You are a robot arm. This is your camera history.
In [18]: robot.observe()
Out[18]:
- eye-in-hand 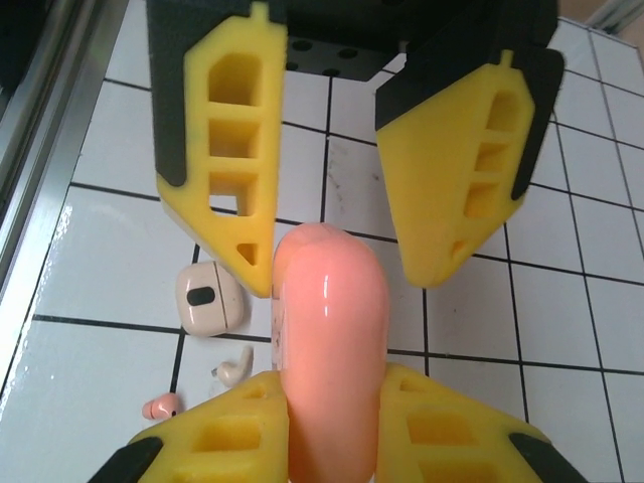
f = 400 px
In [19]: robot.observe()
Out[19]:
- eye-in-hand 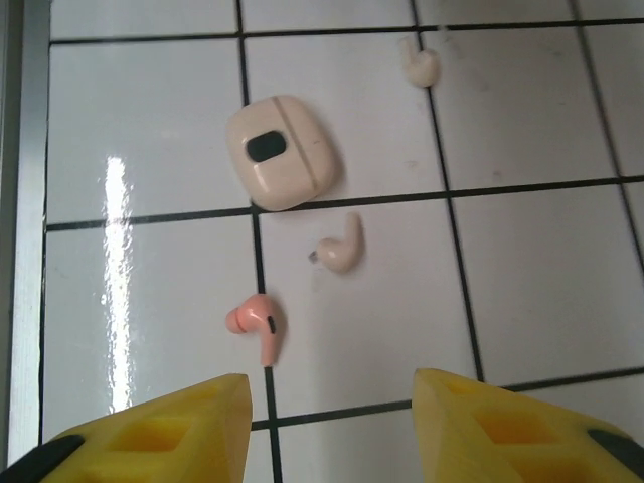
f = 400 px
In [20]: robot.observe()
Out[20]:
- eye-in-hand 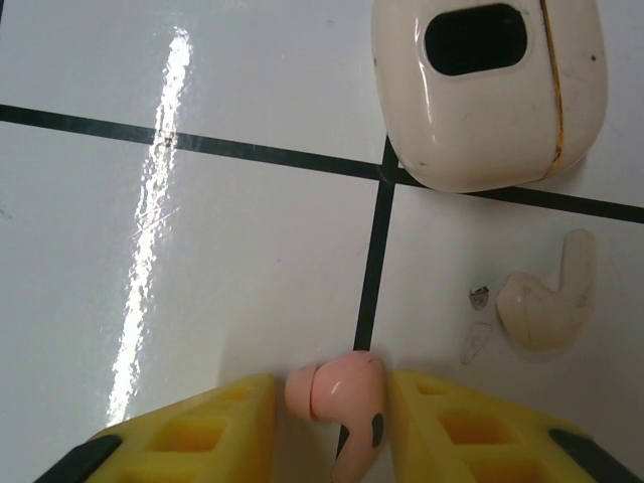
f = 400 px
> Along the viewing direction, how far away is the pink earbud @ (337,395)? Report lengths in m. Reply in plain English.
It's roughly 0.085 m from the lens.
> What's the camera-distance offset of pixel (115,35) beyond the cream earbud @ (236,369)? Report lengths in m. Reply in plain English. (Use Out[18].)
0.062 m behind.
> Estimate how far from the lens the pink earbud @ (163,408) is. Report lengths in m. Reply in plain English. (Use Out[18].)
0.257 m.
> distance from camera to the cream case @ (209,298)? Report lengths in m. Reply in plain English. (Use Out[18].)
0.276 m from the camera.
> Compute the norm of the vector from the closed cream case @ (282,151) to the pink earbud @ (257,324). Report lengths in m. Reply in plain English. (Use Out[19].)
That's roughly 0.078 m.
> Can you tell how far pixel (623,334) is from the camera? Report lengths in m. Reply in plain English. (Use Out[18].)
The camera is 0.417 m from pixel (623,334).
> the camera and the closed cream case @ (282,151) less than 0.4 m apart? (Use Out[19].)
Yes.
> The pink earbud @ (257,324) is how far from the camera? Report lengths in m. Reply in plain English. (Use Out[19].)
Depth: 0.177 m.
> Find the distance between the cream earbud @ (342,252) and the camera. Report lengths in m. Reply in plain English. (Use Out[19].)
It's 0.191 m away.
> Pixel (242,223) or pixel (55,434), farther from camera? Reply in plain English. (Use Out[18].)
Pixel (55,434) is more distant.
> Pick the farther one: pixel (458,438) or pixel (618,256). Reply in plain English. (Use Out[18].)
Pixel (618,256) is the more distant one.
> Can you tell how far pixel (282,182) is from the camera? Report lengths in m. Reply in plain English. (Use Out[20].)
Around 0.096 m.
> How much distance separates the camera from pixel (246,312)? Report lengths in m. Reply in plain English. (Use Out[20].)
About 0.096 m from the camera.
